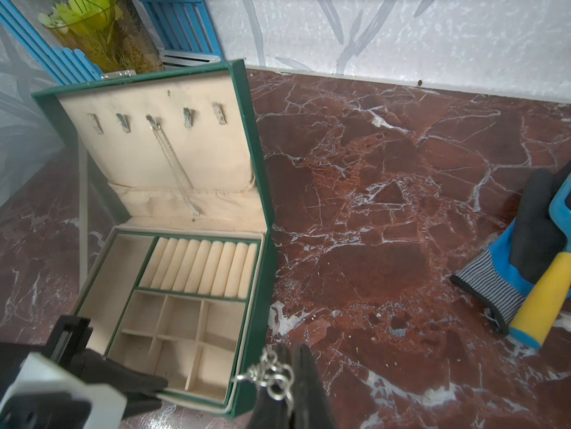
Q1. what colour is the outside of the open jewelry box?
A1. dark green

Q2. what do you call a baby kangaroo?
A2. a joey

Q3. From where this photo was taken, how far away is point column 101, row 155? Use centimetres. Digits only.
A3. 29.1

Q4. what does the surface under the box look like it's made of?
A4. marble

Q5. Which is nearest the camera out of point column 443, row 28 and point column 334, row 266?
A5. point column 334, row 266

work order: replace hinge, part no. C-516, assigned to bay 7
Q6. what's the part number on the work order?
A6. the part number is C-516.

Q7. Need to know the nearer one: point column 78, row 205 or the blue-and-black glove at column 534, row 259.
A7. blue-and-black glove at column 534, row 259

Q8. Which object lies further away from the lens, point column 389, row 73 or point column 340, row 219?
A8. point column 389, row 73

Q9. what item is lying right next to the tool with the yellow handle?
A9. glove

